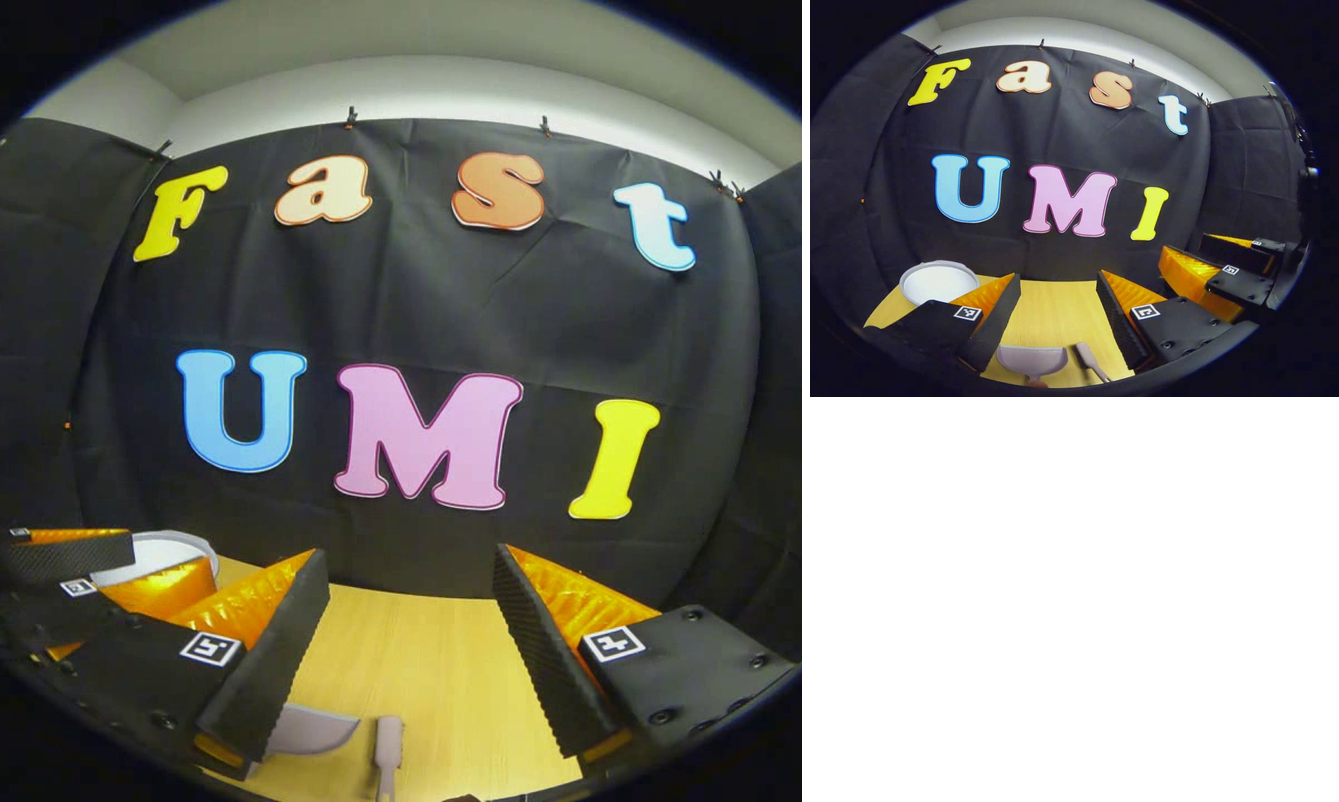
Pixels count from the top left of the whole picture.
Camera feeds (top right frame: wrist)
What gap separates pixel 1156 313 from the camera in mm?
61

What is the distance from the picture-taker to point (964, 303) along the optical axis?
0.232 feet

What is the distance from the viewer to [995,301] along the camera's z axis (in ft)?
0.27

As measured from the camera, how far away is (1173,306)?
6.3cm

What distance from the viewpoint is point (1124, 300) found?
0.09m

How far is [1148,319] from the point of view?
0.06 metres

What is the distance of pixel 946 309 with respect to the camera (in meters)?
0.05

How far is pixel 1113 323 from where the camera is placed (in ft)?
0.25
